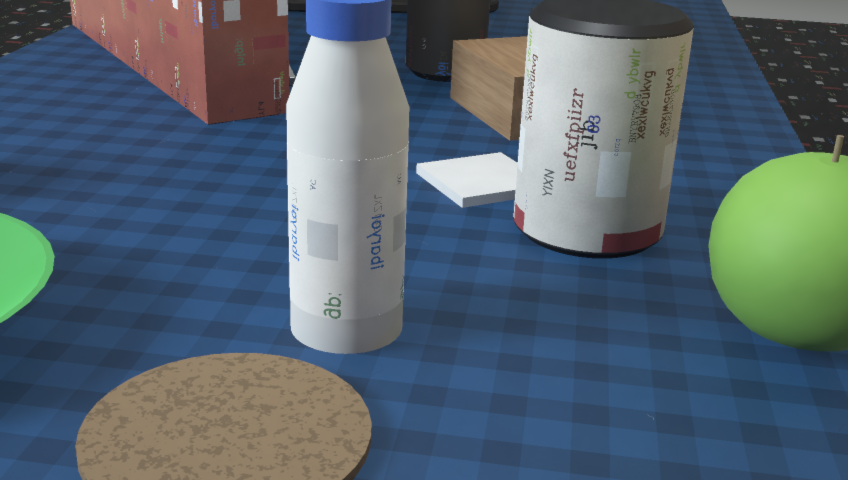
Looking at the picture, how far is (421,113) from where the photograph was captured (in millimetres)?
679

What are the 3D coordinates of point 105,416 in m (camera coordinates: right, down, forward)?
(-0.107, 0.059, 0.343)

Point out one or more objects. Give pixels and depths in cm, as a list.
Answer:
- bottle (347, 181): 36.5 cm

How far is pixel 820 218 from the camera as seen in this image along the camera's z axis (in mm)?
370

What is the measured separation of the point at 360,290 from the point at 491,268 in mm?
100

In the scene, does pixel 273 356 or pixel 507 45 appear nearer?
pixel 273 356

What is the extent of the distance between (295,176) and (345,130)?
1.17 inches

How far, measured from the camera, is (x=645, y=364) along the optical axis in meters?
0.395

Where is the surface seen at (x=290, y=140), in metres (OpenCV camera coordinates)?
(-0.048, -0.036, 0.372)

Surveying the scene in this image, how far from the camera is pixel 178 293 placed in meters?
0.434

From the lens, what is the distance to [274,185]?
551mm

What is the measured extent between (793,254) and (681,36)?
12.2 cm

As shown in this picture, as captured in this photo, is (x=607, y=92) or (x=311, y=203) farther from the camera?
(x=607, y=92)

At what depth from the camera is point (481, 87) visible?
66.4 centimetres

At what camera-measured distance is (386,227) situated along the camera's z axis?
379mm

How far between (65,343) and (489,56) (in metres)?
0.359

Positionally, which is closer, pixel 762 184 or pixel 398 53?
pixel 762 184

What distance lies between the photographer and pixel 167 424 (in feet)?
1.118
